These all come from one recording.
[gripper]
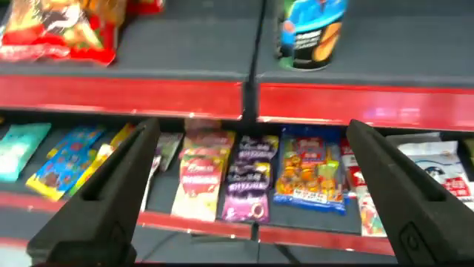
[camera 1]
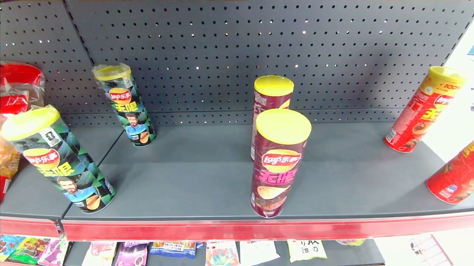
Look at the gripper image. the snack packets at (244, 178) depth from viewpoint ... 62.6 cm
